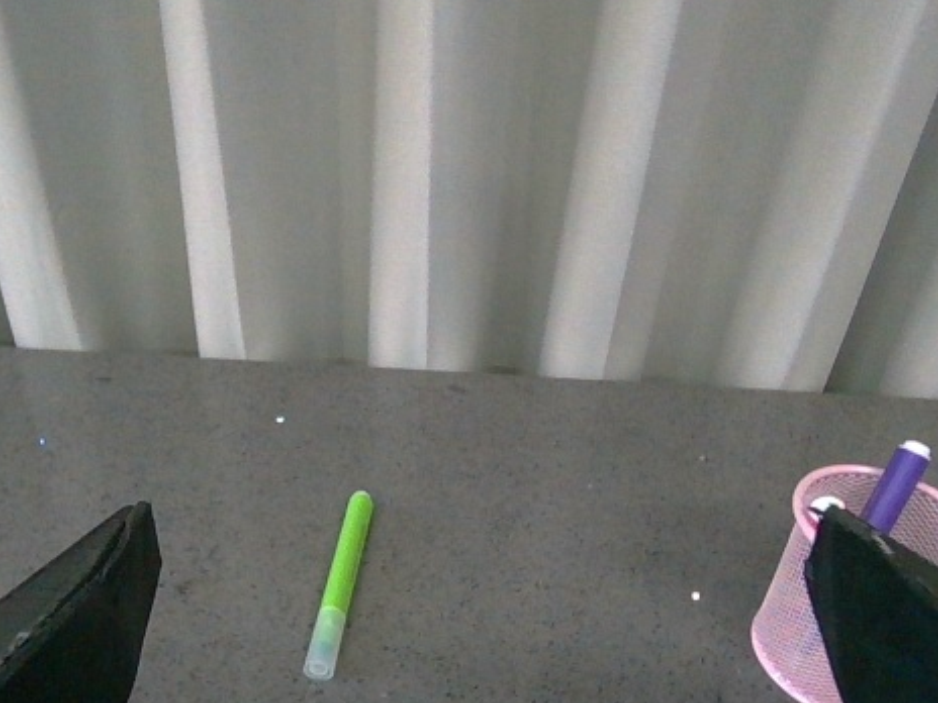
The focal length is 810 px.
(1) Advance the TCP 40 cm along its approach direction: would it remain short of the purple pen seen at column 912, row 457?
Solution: no
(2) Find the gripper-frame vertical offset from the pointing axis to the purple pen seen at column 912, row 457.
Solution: 10.7 cm down
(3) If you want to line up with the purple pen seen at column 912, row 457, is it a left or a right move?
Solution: right
